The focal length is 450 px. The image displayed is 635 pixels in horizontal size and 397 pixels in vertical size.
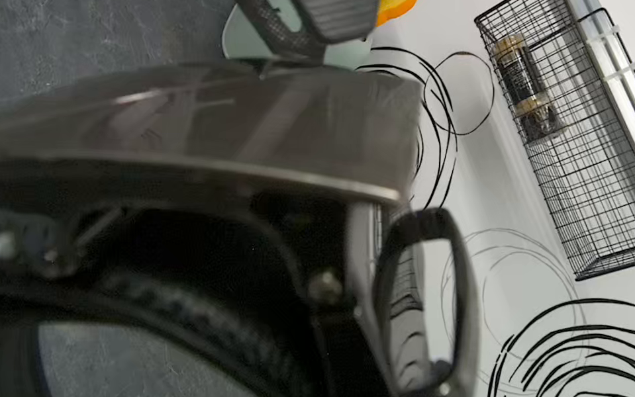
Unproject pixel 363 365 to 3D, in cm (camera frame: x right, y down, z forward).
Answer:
(0.8, 2.4, 7.2)

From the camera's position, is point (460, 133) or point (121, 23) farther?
point (460, 133)

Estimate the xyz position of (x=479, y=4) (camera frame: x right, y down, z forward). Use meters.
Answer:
(0.233, -0.259, 0.586)

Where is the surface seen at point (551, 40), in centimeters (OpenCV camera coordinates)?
(29.9, -18.6, 51.1)

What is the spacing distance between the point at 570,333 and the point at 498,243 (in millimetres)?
133

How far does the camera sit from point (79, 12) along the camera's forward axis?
1.568 ft

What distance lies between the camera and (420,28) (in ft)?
2.137

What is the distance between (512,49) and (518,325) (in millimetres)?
343

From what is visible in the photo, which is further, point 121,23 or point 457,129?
point 457,129

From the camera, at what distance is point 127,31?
0.522 metres

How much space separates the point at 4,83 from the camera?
0.406 metres

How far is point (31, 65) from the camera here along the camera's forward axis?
0.428 m

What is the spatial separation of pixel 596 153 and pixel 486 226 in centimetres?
17.6

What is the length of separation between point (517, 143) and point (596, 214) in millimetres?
129

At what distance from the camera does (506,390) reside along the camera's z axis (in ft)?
1.977

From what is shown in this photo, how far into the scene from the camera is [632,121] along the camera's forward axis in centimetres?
44.9

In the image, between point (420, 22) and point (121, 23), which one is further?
point (420, 22)

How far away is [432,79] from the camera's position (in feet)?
2.124

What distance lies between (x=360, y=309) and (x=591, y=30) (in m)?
0.554

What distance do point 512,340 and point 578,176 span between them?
0.224 meters

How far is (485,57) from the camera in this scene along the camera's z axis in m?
0.588
